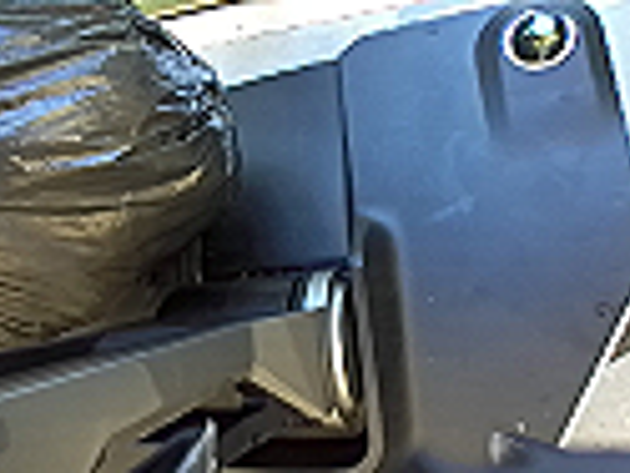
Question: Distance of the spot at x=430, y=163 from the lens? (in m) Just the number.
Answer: 0.428

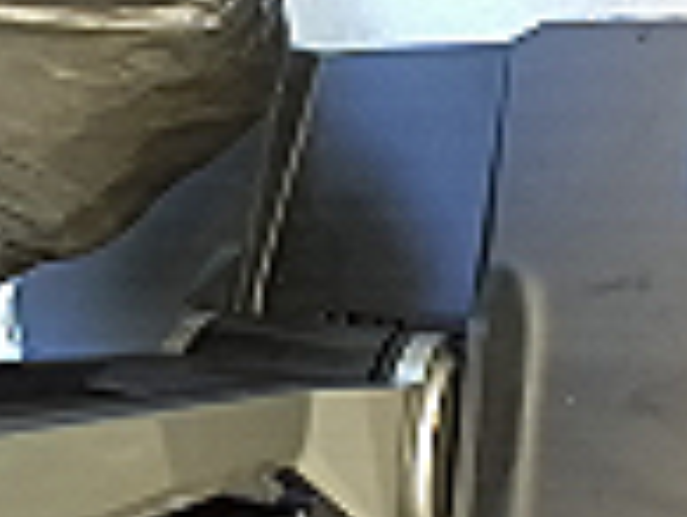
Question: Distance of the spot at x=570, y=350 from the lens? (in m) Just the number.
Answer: 0.375

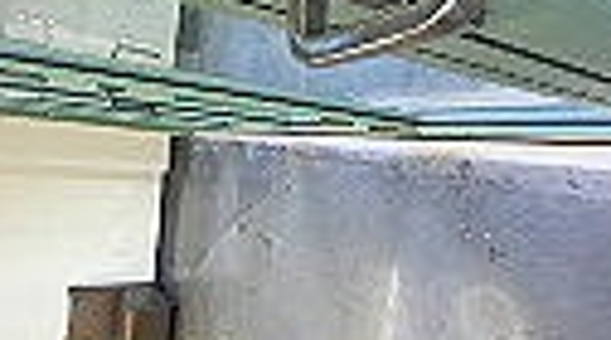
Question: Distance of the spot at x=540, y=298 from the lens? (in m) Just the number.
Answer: 1.188

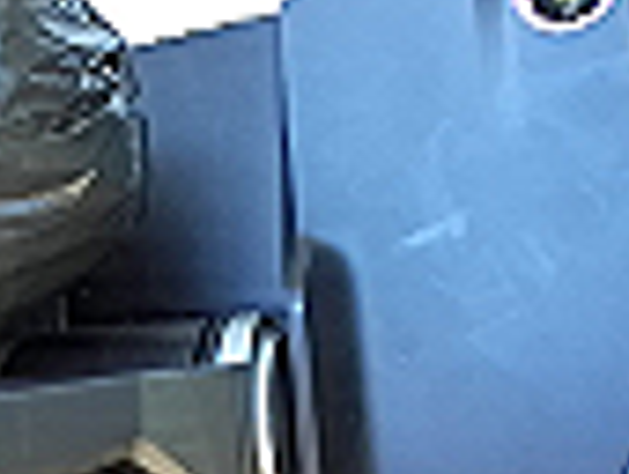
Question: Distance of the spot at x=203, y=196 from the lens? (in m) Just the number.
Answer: 0.491

